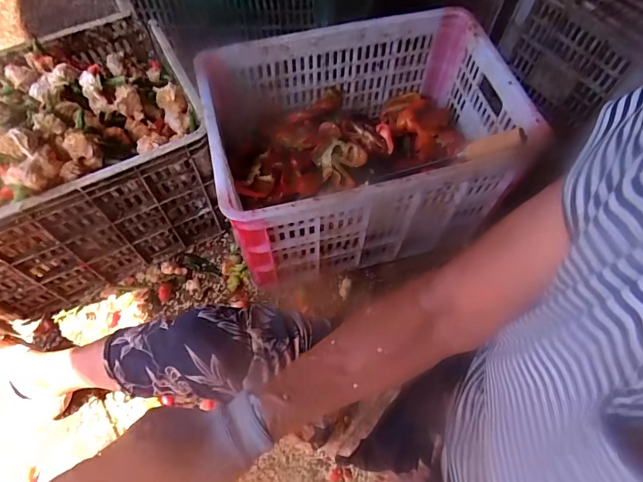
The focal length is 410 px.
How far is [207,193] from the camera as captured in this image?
768 millimetres

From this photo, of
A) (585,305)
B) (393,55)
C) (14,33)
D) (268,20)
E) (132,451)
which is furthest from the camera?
(14,33)

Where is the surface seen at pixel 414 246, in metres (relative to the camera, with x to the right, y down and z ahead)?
(0.190, 0.012, 0.844)

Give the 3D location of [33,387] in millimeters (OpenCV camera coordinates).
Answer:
(-464, 237, 657)

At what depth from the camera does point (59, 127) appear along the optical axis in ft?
2.077

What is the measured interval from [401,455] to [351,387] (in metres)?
0.153

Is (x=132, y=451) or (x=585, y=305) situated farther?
(x=132, y=451)

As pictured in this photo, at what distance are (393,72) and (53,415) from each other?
0.921 metres

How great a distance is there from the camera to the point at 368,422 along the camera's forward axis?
1.477ft

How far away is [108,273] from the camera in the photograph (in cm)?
81.3

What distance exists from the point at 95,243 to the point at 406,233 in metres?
0.560

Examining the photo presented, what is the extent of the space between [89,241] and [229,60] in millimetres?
409

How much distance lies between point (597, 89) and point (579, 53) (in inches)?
3.18

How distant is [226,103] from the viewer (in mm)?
846

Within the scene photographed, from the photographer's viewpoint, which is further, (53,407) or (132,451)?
(53,407)

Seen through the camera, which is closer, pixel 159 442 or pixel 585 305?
pixel 585 305

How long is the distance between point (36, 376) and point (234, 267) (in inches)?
14.81

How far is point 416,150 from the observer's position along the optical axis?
864mm

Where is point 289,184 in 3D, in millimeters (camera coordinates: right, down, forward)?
(-60, -105, 764)

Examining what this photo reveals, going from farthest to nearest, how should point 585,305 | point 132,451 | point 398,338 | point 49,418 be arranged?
point 49,418 → point 398,338 → point 132,451 → point 585,305

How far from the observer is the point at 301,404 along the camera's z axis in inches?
13.21

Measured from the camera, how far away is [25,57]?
0.730 m

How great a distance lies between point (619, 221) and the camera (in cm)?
21.1
